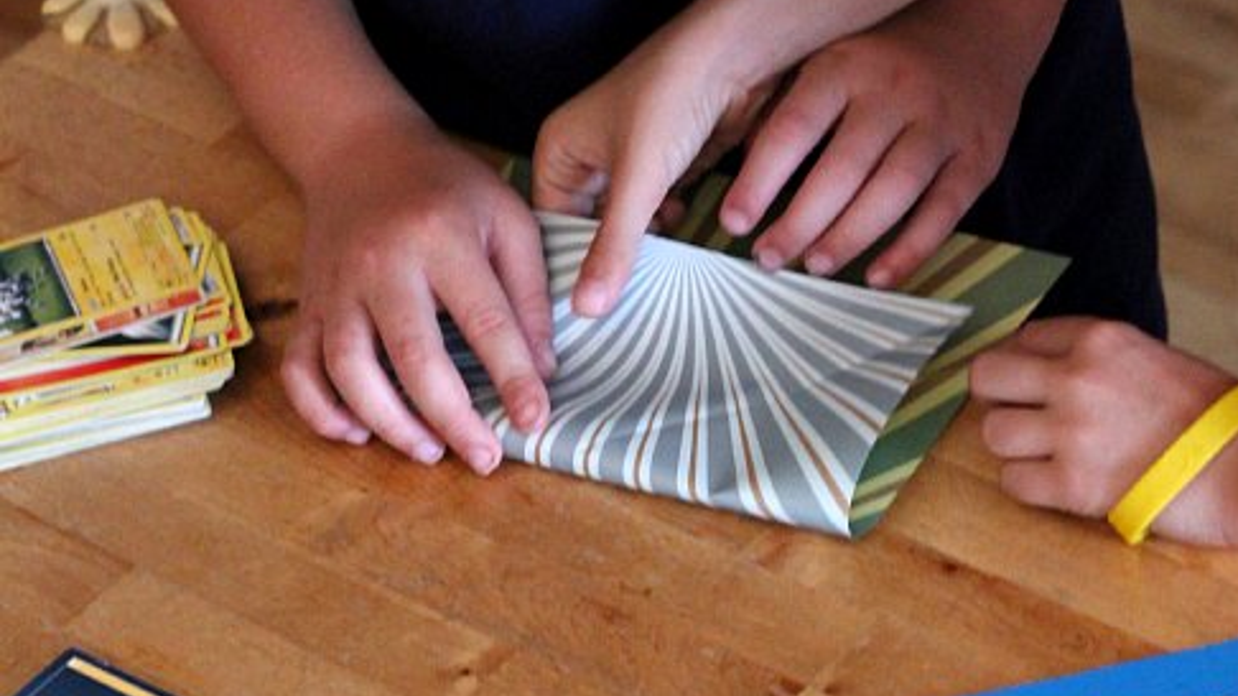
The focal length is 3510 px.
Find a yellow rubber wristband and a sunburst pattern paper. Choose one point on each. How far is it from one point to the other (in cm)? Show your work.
Yellow rubber wristband: at (1188, 457), depth ≈ 96.0 cm
Sunburst pattern paper: at (760, 373), depth ≈ 100.9 cm
Offset in the image plane ≈ 11.9 cm
Depth offset = 100.9 - 96.0 = 4.9 cm
Distance = √(offset in the image plane² + depth offset²) = √(11.9² + 4.9²) = 12.9 cm
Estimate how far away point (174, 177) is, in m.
1.09
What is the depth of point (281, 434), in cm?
100.4
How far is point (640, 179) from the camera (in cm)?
104.2
